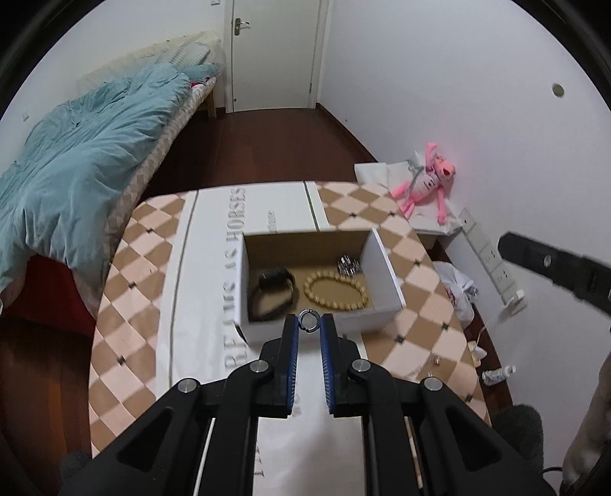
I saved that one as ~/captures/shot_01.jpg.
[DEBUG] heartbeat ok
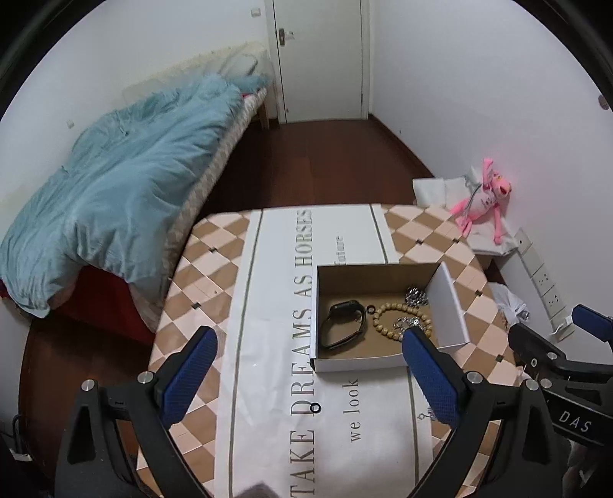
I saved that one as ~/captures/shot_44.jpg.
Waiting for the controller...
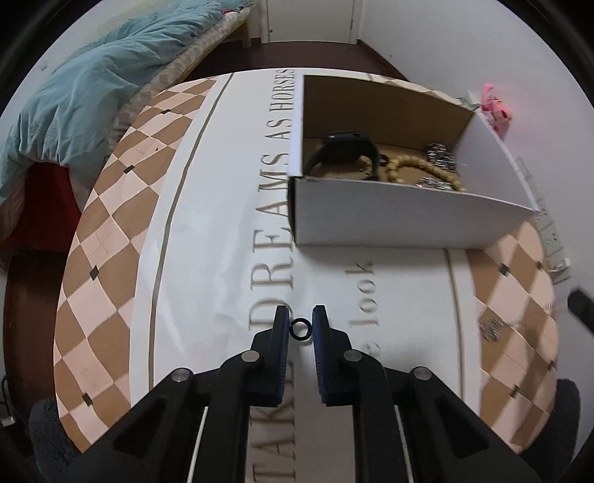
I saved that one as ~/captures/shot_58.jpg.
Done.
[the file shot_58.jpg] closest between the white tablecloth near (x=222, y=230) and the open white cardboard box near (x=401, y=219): The open white cardboard box.
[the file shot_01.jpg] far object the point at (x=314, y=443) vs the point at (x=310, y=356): The point at (x=310, y=356).
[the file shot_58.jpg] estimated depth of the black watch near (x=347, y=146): 166 mm.
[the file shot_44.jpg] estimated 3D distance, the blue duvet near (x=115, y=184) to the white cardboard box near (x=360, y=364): 546 mm.
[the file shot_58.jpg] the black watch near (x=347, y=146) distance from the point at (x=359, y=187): 89 mm.
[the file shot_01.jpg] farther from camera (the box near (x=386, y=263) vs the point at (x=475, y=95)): The point at (x=475, y=95).
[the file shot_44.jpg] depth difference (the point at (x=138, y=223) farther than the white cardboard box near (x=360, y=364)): 109 mm.
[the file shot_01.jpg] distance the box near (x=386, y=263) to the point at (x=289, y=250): 129 mm.
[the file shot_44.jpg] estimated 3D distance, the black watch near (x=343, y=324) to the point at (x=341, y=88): 2373 mm.
